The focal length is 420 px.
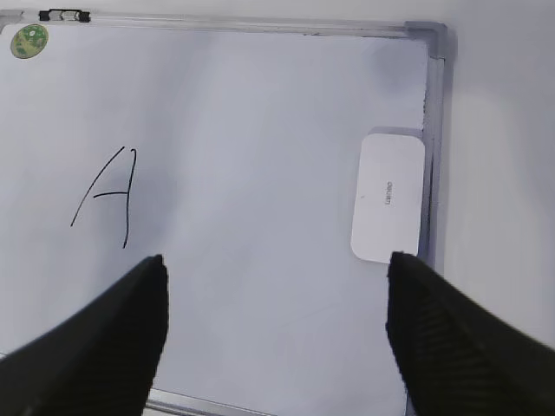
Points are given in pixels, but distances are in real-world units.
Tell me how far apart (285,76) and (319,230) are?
190mm

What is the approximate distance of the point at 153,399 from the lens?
1.341 feet

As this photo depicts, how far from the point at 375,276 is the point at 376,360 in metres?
0.076

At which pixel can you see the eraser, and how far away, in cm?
(389, 196), 42.7 cm

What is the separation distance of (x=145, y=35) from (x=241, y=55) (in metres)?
0.133

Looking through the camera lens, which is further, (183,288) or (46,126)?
(46,126)

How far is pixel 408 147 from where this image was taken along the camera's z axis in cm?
43.2

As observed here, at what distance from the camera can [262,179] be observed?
468 mm

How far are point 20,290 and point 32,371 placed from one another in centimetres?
47.9

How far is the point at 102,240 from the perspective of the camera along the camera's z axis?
47.3cm

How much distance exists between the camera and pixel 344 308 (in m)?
0.413

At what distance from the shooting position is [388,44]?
0.497 meters

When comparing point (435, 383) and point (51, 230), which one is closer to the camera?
point (435, 383)

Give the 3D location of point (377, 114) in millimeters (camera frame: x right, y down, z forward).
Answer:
(109, -86, 472)

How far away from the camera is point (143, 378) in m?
0.102

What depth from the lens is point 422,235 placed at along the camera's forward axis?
0.425 m

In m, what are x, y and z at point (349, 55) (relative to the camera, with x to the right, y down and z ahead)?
(0.081, -0.160, 0.501)

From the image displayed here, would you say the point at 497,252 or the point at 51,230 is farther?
the point at 51,230
